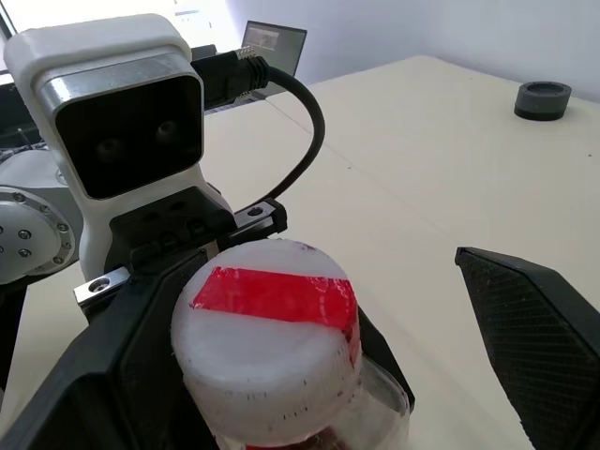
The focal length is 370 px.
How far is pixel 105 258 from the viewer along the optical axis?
0.140m

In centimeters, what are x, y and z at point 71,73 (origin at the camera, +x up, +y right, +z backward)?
(3.7, -5.5, -9.0)

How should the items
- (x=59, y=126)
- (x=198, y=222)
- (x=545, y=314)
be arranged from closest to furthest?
1. (x=545, y=314)
2. (x=59, y=126)
3. (x=198, y=222)

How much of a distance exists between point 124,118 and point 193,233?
4.4 centimetres

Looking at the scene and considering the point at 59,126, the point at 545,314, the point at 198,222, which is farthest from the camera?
the point at 198,222

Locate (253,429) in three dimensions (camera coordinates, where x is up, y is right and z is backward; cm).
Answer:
(-4.0, -0.8, -7.1)

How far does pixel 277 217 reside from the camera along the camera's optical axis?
0.486ft

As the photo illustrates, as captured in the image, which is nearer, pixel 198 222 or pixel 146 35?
pixel 146 35

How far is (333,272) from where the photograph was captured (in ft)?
0.273

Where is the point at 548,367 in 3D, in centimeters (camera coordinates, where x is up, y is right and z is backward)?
(-2.5, 4.5, -6.5)

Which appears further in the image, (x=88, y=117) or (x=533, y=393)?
(x=88, y=117)

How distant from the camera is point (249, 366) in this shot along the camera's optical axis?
0.231ft

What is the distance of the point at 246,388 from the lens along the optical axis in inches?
2.69

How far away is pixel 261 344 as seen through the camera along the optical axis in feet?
0.241

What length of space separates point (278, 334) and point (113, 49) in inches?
3.26

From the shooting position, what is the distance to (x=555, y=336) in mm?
63

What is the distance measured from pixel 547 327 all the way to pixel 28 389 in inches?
14.16

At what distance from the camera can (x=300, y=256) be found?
8.7cm

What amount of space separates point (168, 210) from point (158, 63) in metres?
0.051

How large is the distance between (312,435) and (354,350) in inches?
0.87

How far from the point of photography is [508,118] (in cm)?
52.3

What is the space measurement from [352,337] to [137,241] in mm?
79

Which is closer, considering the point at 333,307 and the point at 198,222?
the point at 333,307
